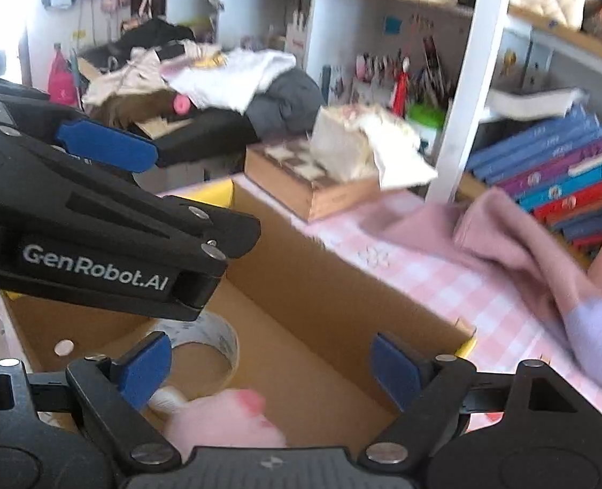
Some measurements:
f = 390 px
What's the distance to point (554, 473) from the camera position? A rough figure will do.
Around 0.05 meters.
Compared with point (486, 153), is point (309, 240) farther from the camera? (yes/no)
no
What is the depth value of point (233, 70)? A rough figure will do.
Approximately 0.70 meters.
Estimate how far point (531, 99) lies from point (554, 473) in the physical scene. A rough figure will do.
About 0.55 meters, straight-line.
